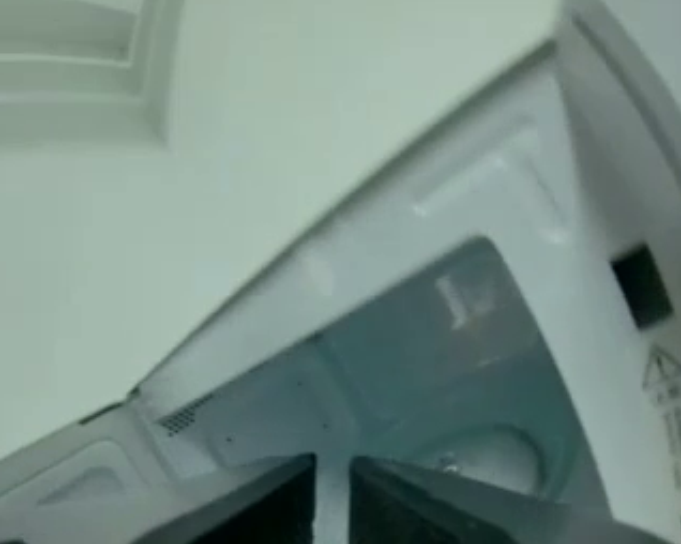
- I'd like the distance from the camera to the plate @ x=493, y=465. In metres, please.
- about 0.237 metres
- Which is nearer to the camera, would you say: pixel x=410, y=232 or pixel x=191, y=146?
- pixel x=410, y=232
- What's the length of the vector from pixel x=410, y=232 to the plate @ x=493, y=465 (metres)?
- about 0.252 metres
- What's the camera depth reading for pixel x=517, y=390 (metres)?
- about 0.311 metres
- Pixel x=118, y=363 — depth (metres)?
- about 0.430 metres
- Answer this for the image: pixel x=497, y=461 closer to the camera than pixel x=125, y=125? Yes or no?
- yes
- If I'm looking through this camera, how far away is pixel x=260, y=221 (metres)?
- about 0.610 metres
- Distance of pixel x=125, y=125 relative to pixel x=517, y=390 (metres)?
- about 0.954 metres
